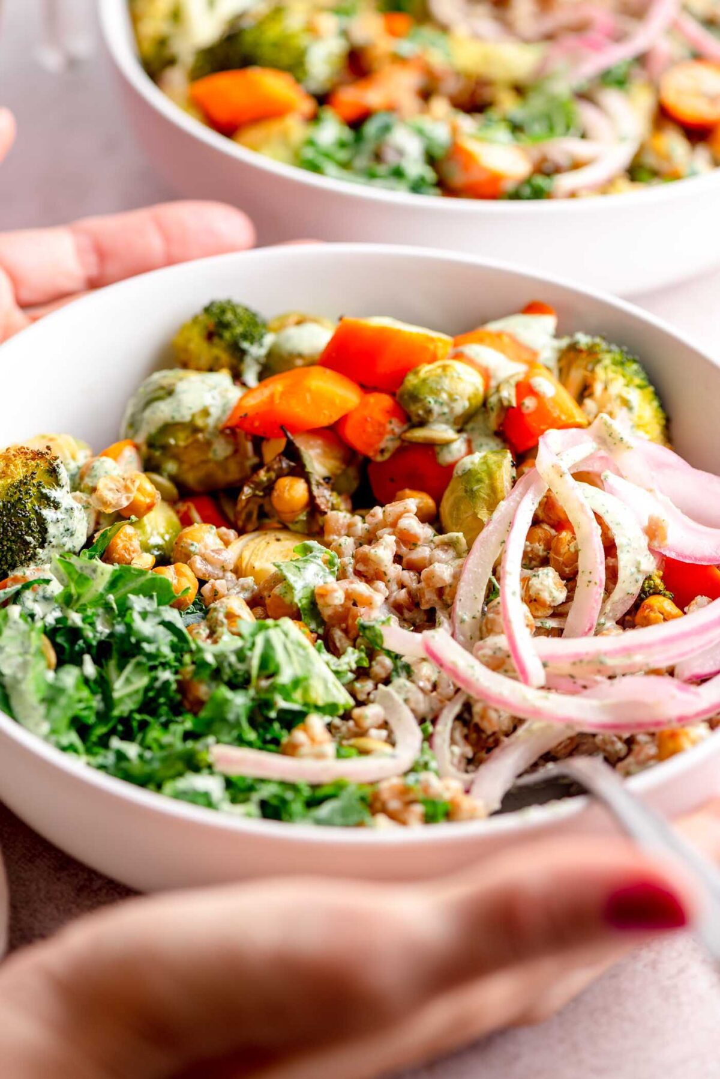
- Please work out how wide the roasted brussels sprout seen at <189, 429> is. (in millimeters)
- 35 millimeters
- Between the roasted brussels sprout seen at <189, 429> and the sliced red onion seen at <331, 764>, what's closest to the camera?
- The sliced red onion
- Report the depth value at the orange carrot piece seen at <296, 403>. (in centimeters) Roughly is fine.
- 46 centimeters
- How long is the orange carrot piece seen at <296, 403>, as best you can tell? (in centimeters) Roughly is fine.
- 4 centimeters
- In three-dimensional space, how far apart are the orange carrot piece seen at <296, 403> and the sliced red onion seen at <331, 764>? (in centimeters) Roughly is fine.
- 13 centimeters
